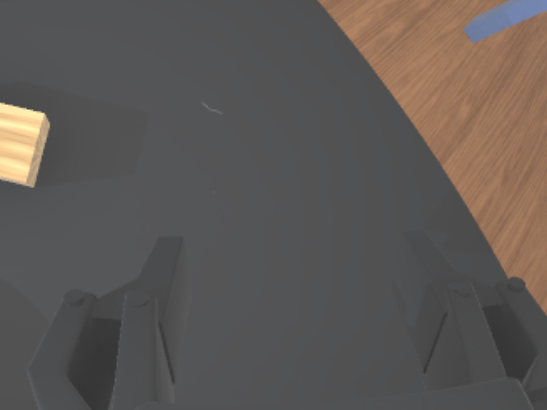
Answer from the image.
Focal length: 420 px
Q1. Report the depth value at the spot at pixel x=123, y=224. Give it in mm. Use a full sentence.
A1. The spot at pixel x=123, y=224 appears at a camera distance of 173 mm.

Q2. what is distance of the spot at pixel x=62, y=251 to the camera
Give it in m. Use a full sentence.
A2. The distance between the lens and the spot at pixel x=62, y=251 is 0.162 m.

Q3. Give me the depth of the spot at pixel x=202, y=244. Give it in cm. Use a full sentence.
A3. The camera sees the spot at pixel x=202, y=244 at a depth of 18.6 cm.

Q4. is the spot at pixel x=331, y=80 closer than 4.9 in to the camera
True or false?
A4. False

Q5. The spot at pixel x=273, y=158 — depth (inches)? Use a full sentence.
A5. Looking through the camera, the spot at pixel x=273, y=158 is about 8.0 in away.

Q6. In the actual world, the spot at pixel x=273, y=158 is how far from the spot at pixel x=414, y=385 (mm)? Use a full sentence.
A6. The spot at pixel x=414, y=385 lies at a distance from the spot at pixel x=273, y=158 of about 163 mm.

